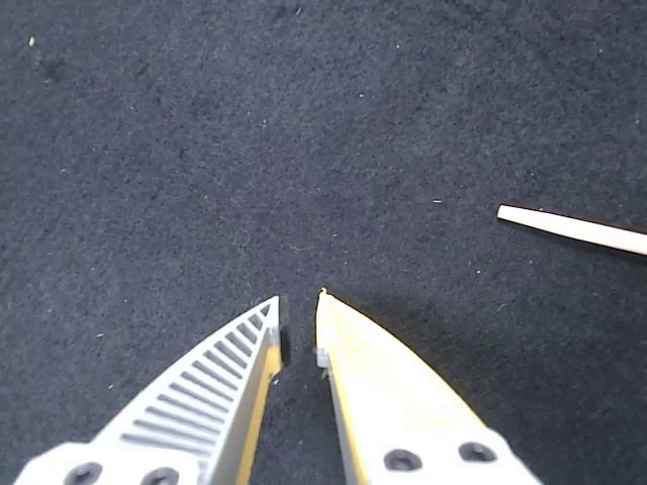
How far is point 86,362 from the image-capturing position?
0.145m

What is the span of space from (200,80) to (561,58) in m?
0.118

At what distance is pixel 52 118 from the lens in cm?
15.6

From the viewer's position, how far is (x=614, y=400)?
13.4cm

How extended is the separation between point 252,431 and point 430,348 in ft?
0.211

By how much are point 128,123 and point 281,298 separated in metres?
0.078

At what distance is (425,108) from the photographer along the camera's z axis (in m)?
0.149

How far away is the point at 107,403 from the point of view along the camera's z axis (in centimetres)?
14.3

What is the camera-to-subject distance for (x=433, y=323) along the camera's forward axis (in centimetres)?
14.0

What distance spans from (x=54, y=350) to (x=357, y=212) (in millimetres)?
105

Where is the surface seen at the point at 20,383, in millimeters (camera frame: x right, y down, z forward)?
(-92, 46, 145)

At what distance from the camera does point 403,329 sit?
140 mm

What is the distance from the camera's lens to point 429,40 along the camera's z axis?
0.498 feet

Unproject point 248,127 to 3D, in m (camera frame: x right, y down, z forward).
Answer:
(-0.021, -0.036, 0.152)

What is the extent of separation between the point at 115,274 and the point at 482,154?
0.123 metres

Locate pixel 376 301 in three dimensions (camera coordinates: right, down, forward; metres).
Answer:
(0.020, 0.020, 0.142)

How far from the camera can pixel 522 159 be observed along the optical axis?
145 millimetres

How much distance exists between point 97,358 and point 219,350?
6.1 centimetres
